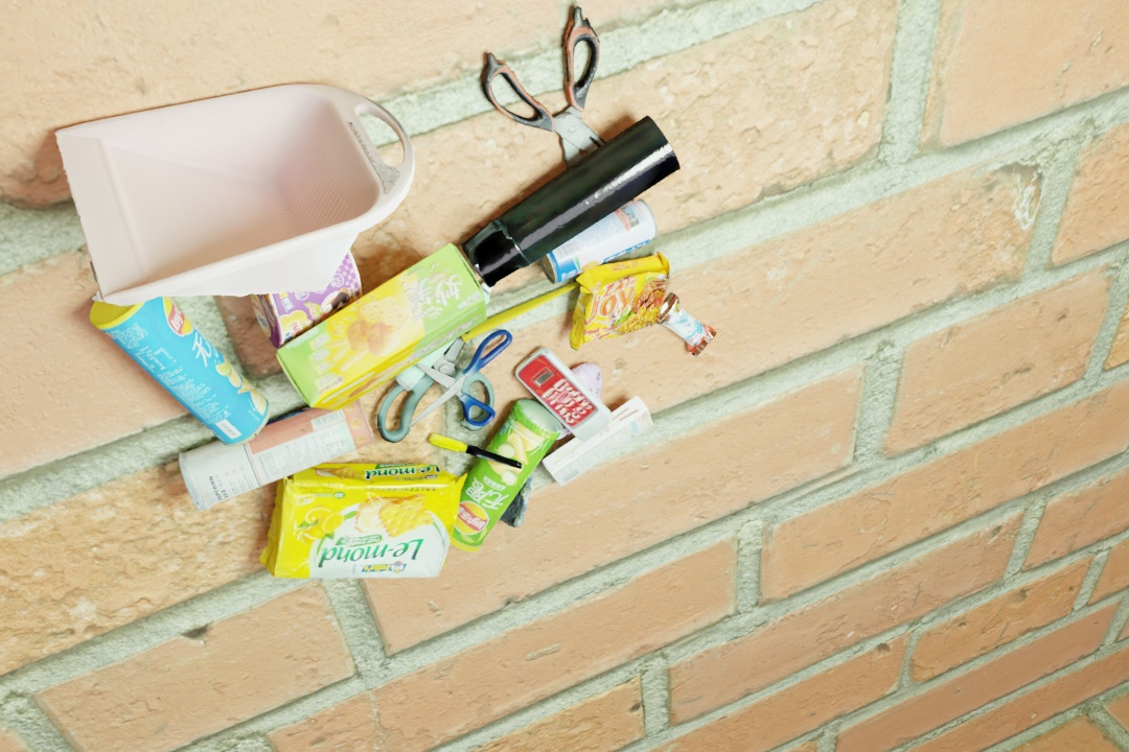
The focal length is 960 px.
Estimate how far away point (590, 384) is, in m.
1.234
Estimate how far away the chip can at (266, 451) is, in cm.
110.6
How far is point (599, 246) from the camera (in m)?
1.078
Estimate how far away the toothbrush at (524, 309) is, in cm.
114.9
